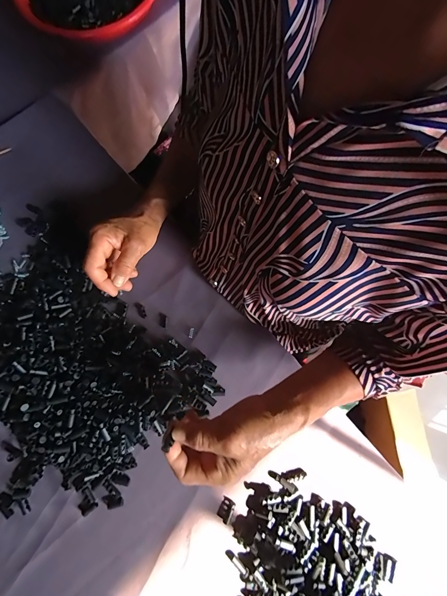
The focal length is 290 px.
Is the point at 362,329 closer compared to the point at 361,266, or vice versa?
the point at 361,266

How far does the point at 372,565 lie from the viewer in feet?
1.109

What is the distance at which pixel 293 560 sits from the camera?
1.085 feet

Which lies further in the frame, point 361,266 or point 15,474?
point 15,474

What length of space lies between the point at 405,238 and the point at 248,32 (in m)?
0.182

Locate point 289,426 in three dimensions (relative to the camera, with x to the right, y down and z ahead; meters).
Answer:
(0.063, 0.121, 0.277)

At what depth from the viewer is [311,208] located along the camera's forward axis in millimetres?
200

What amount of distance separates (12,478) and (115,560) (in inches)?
6.30

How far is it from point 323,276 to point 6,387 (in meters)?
0.394

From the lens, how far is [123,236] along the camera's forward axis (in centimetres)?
34.4

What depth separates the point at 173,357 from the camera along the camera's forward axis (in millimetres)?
394

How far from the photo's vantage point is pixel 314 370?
0.330m

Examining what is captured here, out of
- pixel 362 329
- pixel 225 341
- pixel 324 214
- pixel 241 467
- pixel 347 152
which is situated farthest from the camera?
pixel 225 341

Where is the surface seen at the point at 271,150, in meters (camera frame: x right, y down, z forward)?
(0.034, -0.103, 0.204)

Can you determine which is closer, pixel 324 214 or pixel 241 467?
pixel 324 214

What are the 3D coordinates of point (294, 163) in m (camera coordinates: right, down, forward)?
(0.047, -0.089, 0.194)

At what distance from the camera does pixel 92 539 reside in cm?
35.5

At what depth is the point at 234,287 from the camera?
1.226 ft

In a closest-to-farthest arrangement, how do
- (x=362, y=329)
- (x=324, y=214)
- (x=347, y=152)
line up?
(x=347, y=152) < (x=324, y=214) < (x=362, y=329)

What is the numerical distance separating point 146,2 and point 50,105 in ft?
0.811

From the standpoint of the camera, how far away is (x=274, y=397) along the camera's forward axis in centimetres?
30.2

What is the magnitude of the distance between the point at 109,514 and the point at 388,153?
1.494 ft

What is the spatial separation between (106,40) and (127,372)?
560 mm
